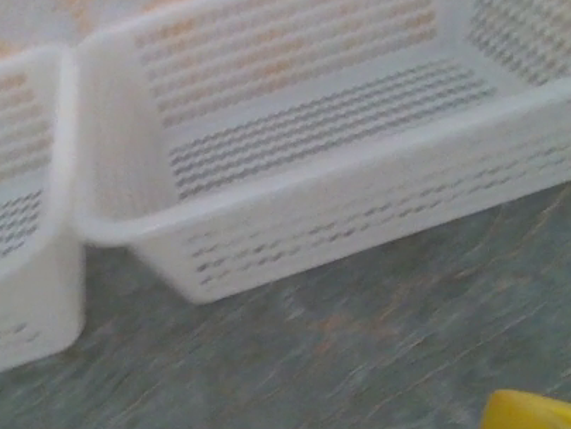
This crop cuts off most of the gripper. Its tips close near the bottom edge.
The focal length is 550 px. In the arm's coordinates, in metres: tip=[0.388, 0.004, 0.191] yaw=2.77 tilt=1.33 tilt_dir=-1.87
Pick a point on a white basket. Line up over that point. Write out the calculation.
White basket: at (339, 103)
Going straight down, the gripper lands: below the picture
Error right in the picture ≈ 0.054 m
Error up in the picture ≈ 0.355 m
Picture right, in the arm's axes = (cos(yaw), sin(yaw)) = (cos(2.77), sin(2.77)) = (-0.932, 0.363)
Picture up, in the arm's axes = (-sin(yaw), cos(yaw)) = (-0.363, -0.932)
Move = error right · picture right + error up · picture up = 0.054 · (-0.932, 0.363) + 0.355 · (-0.363, -0.932) = (-0.179, -0.311) m
Goal = tip + move = (0.388, 0.004) + (-0.179, -0.311) = (0.209, -0.307) m
Distance to move = √((-0.179)² + (-0.311)²) = 0.359 m
Lined up before the move (within 0.02 m)? 0.359 ≥ 0.02, so no
